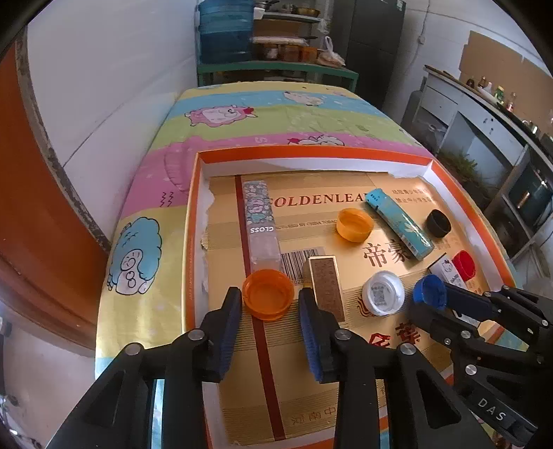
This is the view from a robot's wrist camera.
Could you work out the distance between the point at (400, 380) and the yellow cap at (354, 225)?
(A) 67mm
(B) 48mm
(C) 93mm
(D) 131mm

D

Check whether the point at (159, 168) lies at a greater depth than the teal lighter at (398, 225).
(A) No
(B) Yes

B

Between the patterned gloss tube at (261, 221) and the gold box at (326, 284), how far is it?
(A) 20mm
(B) 35mm
(C) 105mm
(D) 60mm

D

Need depth of the patterned gloss tube at (261, 221) from the camera.
(A) 147mm
(B) 591mm
(C) 1182mm
(D) 295mm

A

depth from camera for the yellow cap at (354, 225)
(A) 84mm
(B) 169mm

B

